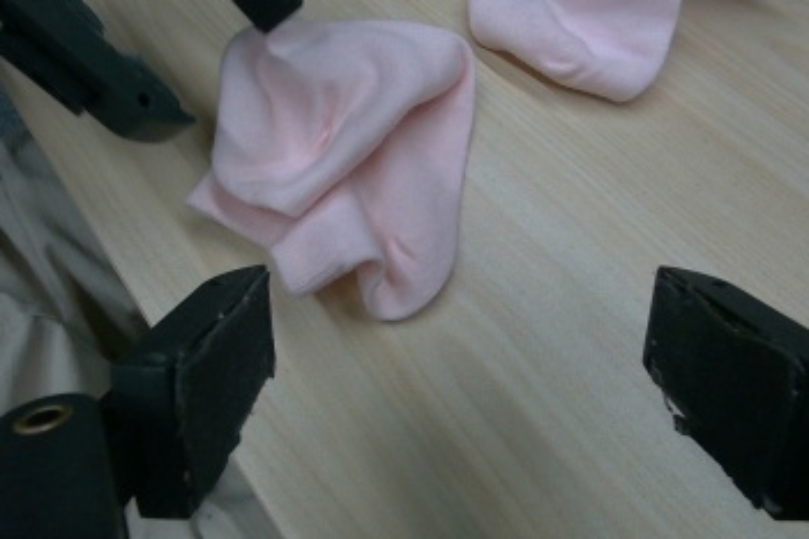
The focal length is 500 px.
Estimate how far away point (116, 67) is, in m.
0.11
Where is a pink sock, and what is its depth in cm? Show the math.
Pixel: (333, 180)
Endpoints: (219, 126), (458, 186)
Apparent size = √((458 - 219)² + (186 - 126)²) = 246 px
Real size ≈ 7.6 cm
Depth = focal length · real size / apparent size = 500 · 7.6 / 246 = 15.4 cm
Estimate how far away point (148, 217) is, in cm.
16.3
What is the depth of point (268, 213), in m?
0.15
